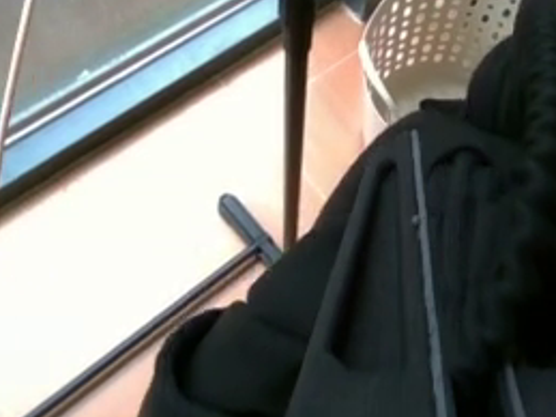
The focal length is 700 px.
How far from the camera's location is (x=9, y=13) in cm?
112.8

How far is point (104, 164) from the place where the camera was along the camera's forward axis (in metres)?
1.361

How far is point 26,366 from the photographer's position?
121.4 centimetres

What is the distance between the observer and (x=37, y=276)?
4.180ft

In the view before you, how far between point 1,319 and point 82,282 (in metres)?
0.136

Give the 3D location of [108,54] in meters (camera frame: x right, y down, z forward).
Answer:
(-0.305, -0.285, 1.348)

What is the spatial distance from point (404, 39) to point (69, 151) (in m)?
0.646

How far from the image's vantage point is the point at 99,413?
3.893ft

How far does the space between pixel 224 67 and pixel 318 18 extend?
24.5 centimetres

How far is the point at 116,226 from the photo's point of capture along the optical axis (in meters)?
1.312

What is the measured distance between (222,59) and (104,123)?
261 mm

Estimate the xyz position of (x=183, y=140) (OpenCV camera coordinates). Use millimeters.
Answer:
(-174, -131, 1384)

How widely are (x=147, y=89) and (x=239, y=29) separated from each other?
225mm

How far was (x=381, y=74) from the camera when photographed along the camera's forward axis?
1350 mm

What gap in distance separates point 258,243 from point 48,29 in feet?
1.627

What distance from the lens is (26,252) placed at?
50.77 inches

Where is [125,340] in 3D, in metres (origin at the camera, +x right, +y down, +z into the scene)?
(-0.245, 0.217, 1.219)

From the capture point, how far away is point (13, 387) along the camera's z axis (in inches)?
47.25
